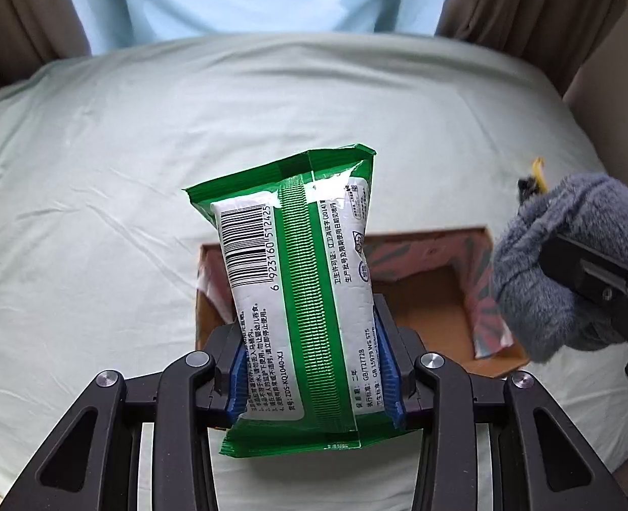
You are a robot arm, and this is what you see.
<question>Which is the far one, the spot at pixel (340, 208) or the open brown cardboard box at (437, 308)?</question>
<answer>the open brown cardboard box at (437, 308)</answer>
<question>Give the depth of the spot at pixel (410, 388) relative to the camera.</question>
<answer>approx. 0.073 metres</answer>
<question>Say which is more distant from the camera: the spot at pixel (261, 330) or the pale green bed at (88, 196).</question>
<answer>the pale green bed at (88, 196)</answer>
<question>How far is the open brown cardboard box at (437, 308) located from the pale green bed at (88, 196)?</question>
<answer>approx. 0.559 metres</answer>
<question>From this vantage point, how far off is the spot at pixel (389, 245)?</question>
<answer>approx. 0.321 metres</answer>
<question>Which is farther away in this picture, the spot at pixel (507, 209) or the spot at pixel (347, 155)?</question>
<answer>the spot at pixel (507, 209)</answer>
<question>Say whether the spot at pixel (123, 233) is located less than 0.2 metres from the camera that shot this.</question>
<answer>nope</answer>
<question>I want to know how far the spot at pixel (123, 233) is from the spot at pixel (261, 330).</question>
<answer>approx. 0.405 metres</answer>
